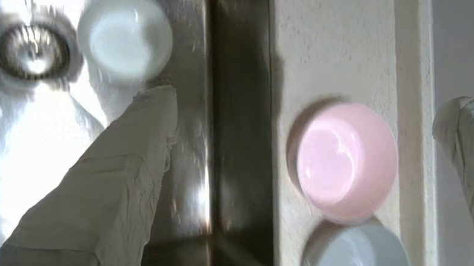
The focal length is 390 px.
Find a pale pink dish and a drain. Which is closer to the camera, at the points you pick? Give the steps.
Pale pink dish: pixel (348, 149), depth ≈ 44.7 cm
Drain: pixel (30, 55), depth ≈ 50.8 cm
Comparison: 44.7 < 50.8
Answer: pale pink dish
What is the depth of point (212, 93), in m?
0.581
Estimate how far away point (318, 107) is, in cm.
43.1
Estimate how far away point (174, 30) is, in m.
0.577
